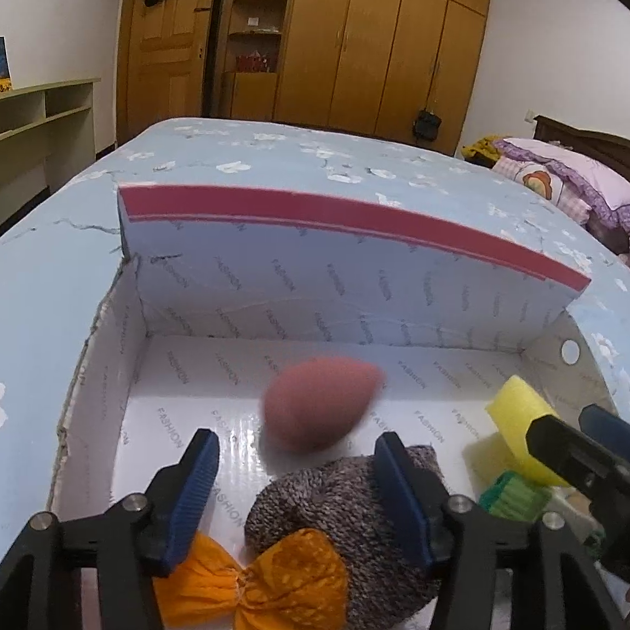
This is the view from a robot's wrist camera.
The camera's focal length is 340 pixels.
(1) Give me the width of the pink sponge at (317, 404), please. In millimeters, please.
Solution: 46mm
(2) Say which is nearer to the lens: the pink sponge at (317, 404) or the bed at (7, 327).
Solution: the pink sponge
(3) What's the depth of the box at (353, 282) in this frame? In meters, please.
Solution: 0.167m
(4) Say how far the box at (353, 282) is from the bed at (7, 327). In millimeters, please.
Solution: 232mm
